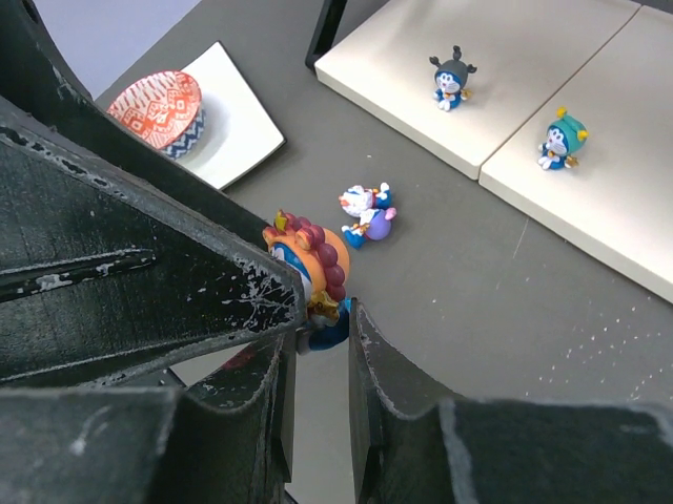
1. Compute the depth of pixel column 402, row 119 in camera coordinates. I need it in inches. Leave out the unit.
16.0
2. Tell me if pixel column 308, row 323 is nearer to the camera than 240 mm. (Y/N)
Y
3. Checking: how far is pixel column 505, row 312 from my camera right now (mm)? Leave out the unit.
334
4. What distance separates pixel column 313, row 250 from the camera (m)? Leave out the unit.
0.130
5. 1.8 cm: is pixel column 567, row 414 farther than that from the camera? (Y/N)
Y
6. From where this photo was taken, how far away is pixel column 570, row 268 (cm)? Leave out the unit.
33.7
